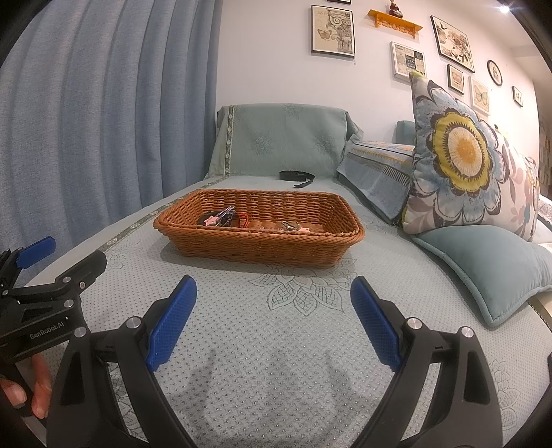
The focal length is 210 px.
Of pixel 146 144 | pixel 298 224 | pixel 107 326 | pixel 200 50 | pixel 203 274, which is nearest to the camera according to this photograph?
pixel 107 326

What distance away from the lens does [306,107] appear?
1105 mm

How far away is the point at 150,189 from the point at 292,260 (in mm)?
722

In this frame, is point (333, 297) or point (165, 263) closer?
point (333, 297)

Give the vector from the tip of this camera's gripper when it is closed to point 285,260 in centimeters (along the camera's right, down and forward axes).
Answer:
(1.3, 1.2, 15.1)

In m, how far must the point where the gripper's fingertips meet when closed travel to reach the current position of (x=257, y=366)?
0.082

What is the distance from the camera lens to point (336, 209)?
37.0cm

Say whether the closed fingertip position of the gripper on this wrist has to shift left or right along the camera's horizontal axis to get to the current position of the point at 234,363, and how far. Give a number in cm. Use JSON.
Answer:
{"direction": "left", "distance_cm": 3.4}

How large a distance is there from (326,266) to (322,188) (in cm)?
60.7

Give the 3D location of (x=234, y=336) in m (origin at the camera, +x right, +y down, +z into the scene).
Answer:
(-0.038, 0.103, 0.172)

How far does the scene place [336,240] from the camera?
0.763ft

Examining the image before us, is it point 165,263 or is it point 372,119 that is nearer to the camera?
point 165,263

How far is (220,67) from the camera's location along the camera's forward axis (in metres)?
1.144

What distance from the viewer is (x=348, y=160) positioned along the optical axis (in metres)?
1.039

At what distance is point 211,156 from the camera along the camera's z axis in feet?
4.106

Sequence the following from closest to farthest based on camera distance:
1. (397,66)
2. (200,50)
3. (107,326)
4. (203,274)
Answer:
(107,326)
(203,274)
(200,50)
(397,66)

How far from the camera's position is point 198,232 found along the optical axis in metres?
0.245

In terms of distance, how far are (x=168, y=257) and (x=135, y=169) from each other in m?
0.525

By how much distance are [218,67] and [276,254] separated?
1.475 m

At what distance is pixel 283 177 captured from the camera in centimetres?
105.9

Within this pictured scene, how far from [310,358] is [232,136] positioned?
121.5 cm

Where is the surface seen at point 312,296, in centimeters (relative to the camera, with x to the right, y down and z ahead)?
(4.2, 8.2, 22.7)

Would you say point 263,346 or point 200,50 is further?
point 200,50

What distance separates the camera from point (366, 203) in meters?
0.667

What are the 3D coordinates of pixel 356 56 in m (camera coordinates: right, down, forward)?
(0.553, -1.143, 1.036)

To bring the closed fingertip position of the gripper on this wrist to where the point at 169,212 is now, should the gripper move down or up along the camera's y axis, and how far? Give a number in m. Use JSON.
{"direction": "up", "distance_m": 0.055}

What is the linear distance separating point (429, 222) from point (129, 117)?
0.901 metres
